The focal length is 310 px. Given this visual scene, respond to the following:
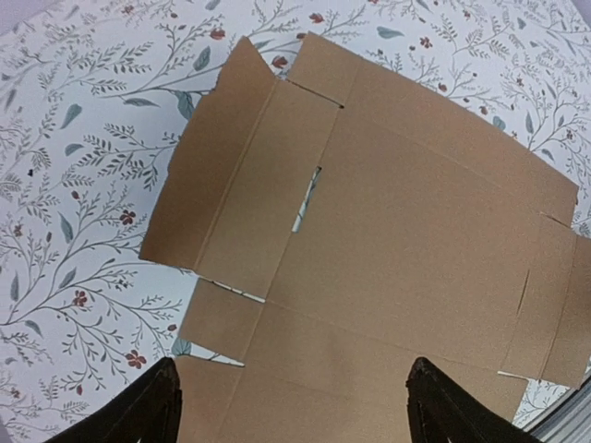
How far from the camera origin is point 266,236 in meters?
0.258

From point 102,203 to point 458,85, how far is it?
0.383m

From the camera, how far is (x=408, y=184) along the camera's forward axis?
0.899ft

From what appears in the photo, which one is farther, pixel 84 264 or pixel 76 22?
pixel 76 22

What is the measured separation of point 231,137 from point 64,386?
292mm

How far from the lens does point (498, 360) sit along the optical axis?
259mm

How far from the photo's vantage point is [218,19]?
0.284 m

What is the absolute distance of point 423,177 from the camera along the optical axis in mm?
276

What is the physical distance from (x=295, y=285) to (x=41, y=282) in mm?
249

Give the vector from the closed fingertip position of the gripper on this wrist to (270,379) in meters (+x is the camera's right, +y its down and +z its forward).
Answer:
(-0.020, 0.086, 0.150)

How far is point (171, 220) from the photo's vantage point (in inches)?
8.21

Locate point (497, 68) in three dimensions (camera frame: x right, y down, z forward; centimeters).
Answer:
(25.5, -18.4, 30.6)

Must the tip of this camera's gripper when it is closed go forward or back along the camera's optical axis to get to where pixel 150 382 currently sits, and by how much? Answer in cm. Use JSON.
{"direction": "back", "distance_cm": 1.9}

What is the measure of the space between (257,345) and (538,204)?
1.105 ft

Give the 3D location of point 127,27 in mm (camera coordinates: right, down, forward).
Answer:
(-185, -212, 276)

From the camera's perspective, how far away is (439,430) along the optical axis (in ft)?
0.241

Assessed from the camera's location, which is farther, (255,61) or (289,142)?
(289,142)

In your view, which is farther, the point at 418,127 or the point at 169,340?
the point at 418,127

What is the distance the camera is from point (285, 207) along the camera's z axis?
0.263 metres

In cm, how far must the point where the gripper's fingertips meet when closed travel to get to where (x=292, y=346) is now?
16.5

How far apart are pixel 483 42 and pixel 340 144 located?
258 mm

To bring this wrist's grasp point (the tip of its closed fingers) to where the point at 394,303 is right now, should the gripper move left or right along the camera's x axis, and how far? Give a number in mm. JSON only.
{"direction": "right", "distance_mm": 89}

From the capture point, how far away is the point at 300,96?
277 millimetres

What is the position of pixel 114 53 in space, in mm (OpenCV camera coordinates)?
(-192, -175, 271)

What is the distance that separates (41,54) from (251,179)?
321mm
